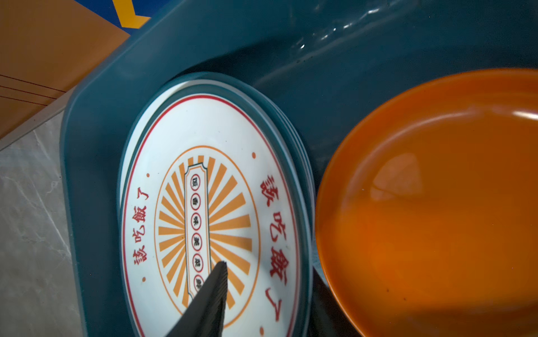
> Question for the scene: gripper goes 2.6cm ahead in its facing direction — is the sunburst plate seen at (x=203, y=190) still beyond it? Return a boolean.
true
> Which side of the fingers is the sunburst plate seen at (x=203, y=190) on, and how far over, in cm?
left: 4.1
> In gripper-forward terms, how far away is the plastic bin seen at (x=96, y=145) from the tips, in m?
0.102
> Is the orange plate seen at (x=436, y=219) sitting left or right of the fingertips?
right
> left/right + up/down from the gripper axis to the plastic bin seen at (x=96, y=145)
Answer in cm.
left: 15.1, up: 2.3
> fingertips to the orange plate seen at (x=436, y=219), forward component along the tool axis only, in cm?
2.0
